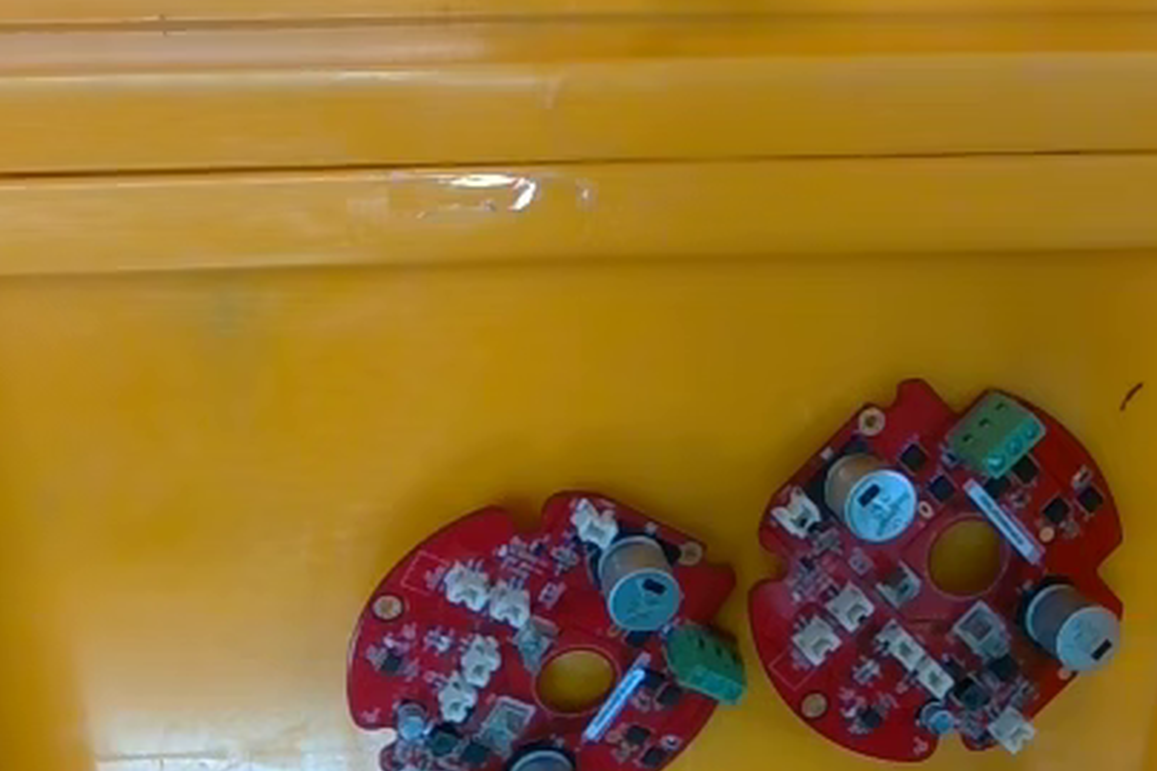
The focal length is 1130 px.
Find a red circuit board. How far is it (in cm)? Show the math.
Location: (1052, 508)
Opposite edges: (816, 730), (1049, 417)
Span in pixels = √((1049 - 816)² + (730 - 417)²) = 390 px
True span ≈ 9.3 cm
Depth = focal length · true span / span in pixels = 1130 · 9.3 / 390 = 26.9 cm
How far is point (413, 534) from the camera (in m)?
0.263
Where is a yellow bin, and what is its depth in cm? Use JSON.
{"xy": [299, 96], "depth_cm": 16.8}
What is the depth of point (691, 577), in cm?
26.3
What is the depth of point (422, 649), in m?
0.259
